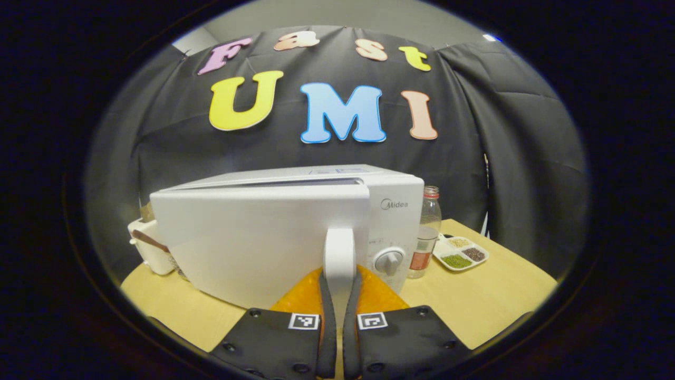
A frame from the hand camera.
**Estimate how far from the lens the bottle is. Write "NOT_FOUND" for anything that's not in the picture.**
Depth: 28.7 cm.

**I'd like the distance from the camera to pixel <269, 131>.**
Approximately 57.1 cm.

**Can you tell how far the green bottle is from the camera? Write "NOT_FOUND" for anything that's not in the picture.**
NOT_FOUND

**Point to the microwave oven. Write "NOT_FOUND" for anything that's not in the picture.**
<295, 221>

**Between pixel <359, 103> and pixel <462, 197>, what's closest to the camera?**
The closer one is pixel <359, 103>.

